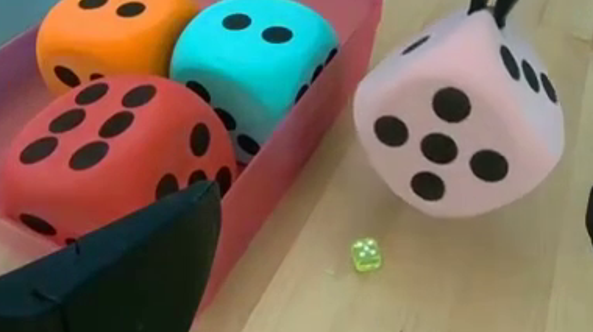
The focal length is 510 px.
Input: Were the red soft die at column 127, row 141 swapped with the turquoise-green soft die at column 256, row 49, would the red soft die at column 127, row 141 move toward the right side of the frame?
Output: yes
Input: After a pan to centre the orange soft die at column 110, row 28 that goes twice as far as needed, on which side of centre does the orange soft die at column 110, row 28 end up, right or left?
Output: right
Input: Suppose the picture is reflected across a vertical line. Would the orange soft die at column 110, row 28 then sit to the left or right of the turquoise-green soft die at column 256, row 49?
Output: right
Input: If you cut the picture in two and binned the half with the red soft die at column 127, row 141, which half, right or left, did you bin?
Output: left
